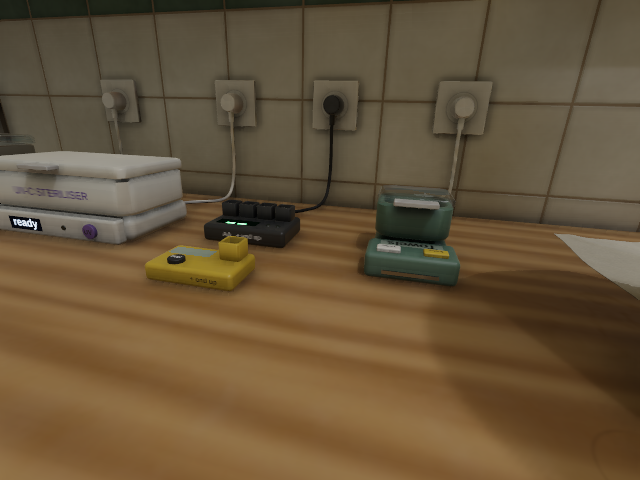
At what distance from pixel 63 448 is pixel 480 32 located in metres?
0.686

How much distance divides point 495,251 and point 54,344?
492 millimetres

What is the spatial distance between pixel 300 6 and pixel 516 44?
36.4 cm

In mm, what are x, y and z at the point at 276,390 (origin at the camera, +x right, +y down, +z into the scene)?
(-28, 96, 208)

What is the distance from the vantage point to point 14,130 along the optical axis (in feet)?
2.627

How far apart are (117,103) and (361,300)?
0.677m

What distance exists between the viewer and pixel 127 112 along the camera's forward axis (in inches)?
27.67

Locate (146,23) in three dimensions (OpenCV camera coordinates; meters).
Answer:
(-0.341, -0.426, 0.641)

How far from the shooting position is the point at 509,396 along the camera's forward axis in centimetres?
20.9

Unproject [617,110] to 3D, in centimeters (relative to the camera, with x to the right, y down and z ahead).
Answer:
(46.9, -20.4, 51.4)

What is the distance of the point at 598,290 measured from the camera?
351 millimetres

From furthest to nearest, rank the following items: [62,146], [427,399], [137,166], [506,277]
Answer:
1. [62,146]
2. [137,166]
3. [506,277]
4. [427,399]

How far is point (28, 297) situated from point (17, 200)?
0.248 m

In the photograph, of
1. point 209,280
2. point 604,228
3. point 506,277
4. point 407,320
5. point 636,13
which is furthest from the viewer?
point 604,228

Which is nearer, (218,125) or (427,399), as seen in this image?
(427,399)

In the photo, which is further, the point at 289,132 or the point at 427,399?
the point at 289,132

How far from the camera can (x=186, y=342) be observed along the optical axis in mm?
249

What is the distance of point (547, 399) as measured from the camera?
0.207 metres

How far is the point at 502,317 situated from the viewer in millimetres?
295

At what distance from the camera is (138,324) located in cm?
26.9

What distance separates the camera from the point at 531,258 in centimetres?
43.1

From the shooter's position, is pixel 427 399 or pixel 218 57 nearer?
pixel 427 399

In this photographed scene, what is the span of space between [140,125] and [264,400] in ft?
2.364
